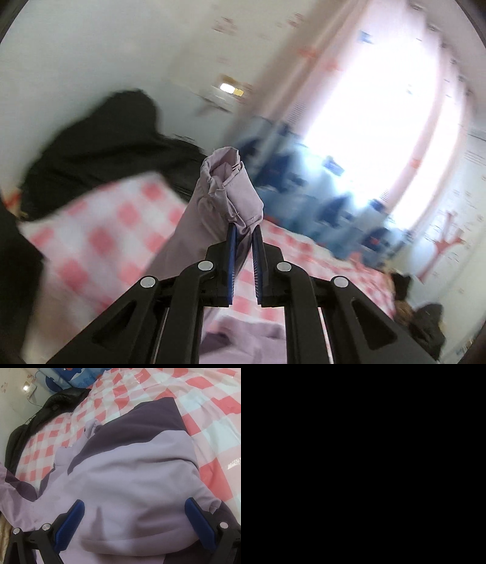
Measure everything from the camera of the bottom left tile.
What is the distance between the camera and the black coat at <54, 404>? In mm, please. 658
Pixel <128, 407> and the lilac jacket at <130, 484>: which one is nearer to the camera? lilac jacket at <130, 484>
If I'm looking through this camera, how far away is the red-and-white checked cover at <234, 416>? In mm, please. 112
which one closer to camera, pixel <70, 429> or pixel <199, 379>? pixel <199, 379>
